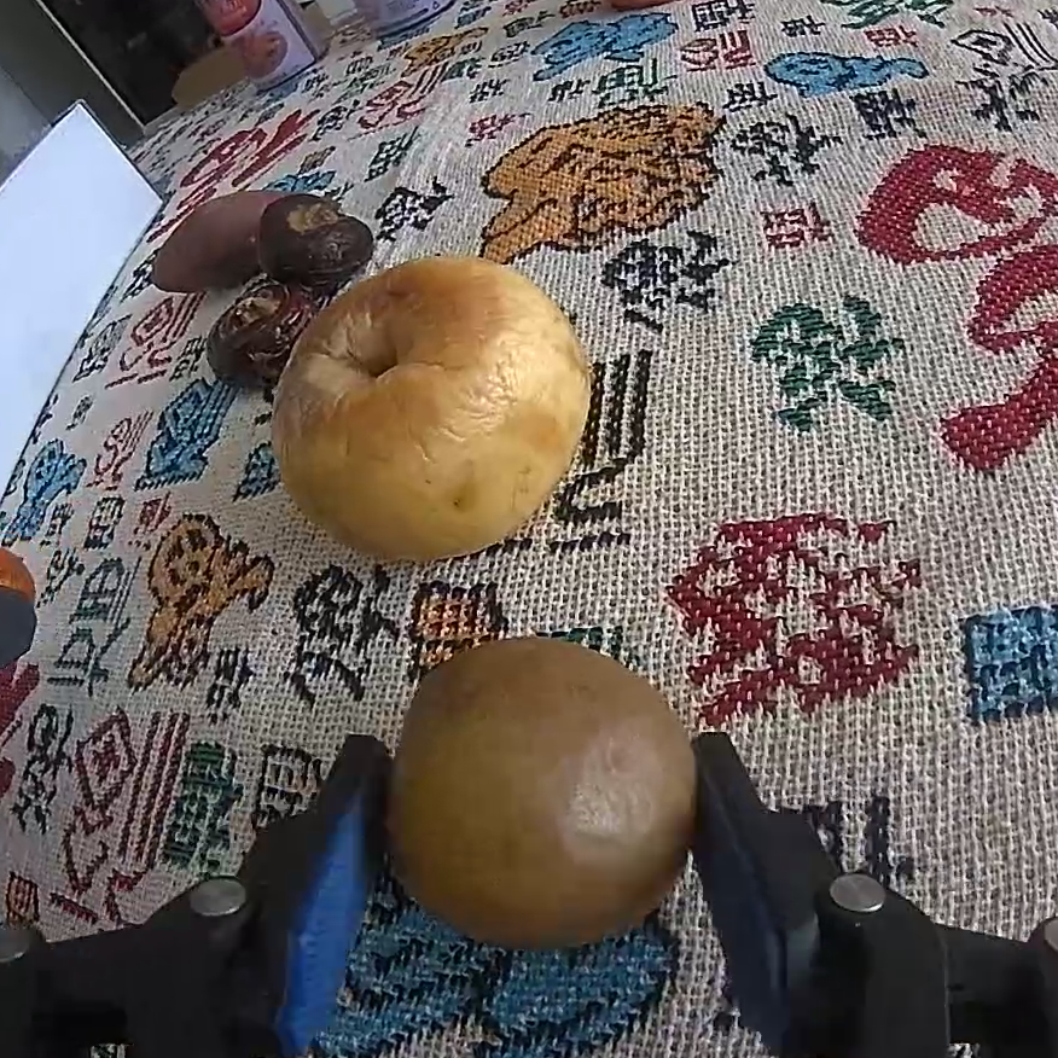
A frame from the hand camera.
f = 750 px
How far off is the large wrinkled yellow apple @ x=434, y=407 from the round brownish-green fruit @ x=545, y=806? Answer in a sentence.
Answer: As the crow flies, the round brownish-green fruit to the large wrinkled yellow apple is 7.1 centimetres.
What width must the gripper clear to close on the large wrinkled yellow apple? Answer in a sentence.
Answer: A grasp on the large wrinkled yellow apple requires a jaw opening of about 6.1 centimetres.
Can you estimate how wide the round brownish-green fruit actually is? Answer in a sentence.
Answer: Side to side, the width of the round brownish-green fruit is about 4.5 centimetres.
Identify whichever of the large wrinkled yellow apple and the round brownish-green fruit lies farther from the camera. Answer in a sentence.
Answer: Between the large wrinkled yellow apple and the round brownish-green fruit, the more distant from the lens is the large wrinkled yellow apple.
